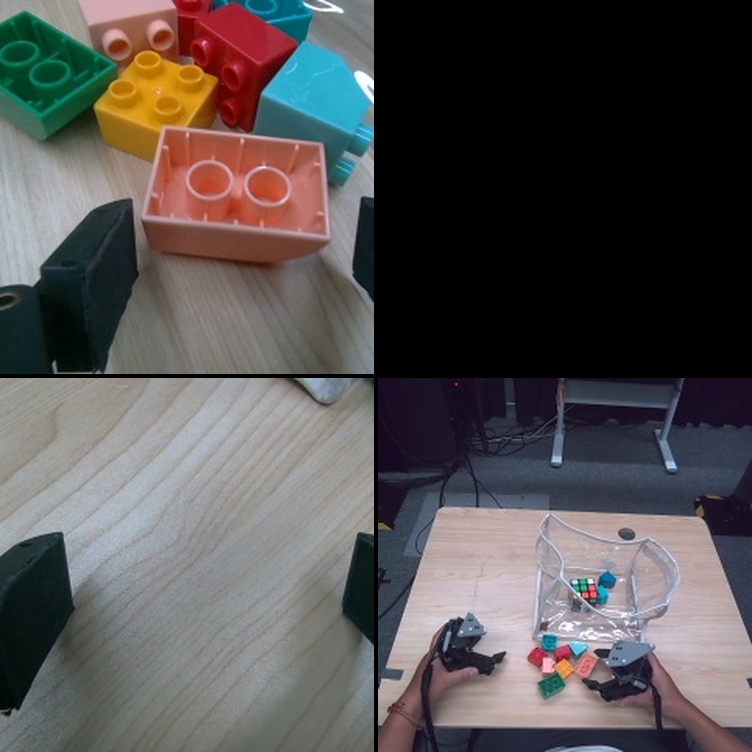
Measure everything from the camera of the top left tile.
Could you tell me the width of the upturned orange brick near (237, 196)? approx. 4.3 centimetres
